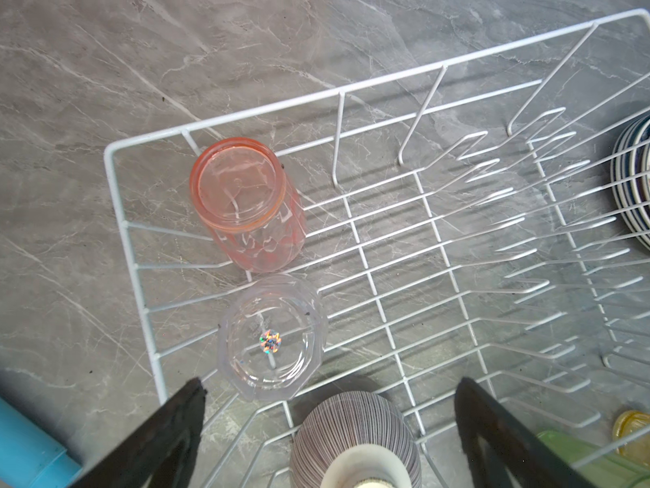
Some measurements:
### Which way would a fan aimed from the pink tumbler at the light-blue cylinder seen at [36, 466] push the air, left or right as seen by the camera?
A: right B: left
B

### Making a two-panel strip of the pink tumbler and the light-blue cylinder seen at [36, 466] arranged as they are in the photo, which panel goes on the left, the light-blue cylinder seen at [36, 466] or the pink tumbler?
A: the pink tumbler B: the light-blue cylinder
B

### If you scatter-plot the objects' pixel coordinates on matplotlib's default y-up axes without inverting them, which of the pink tumbler or the light-blue cylinder seen at [36, 466] is plotted higher?
A: the light-blue cylinder B: the pink tumbler
A

